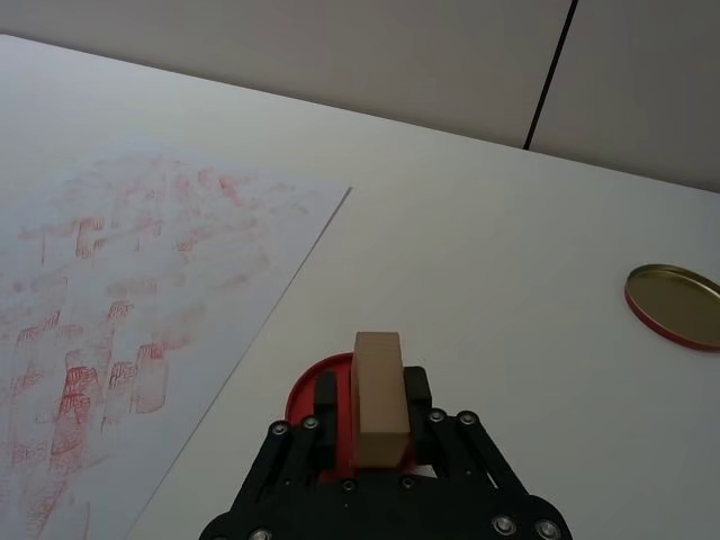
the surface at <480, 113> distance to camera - 38.9cm
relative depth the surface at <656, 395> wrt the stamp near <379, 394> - 6.2cm
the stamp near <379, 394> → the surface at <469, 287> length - 12.6cm
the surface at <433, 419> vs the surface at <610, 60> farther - The surface at <610, 60>
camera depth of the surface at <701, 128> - 33.7cm
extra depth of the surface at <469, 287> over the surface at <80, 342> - 4.4cm
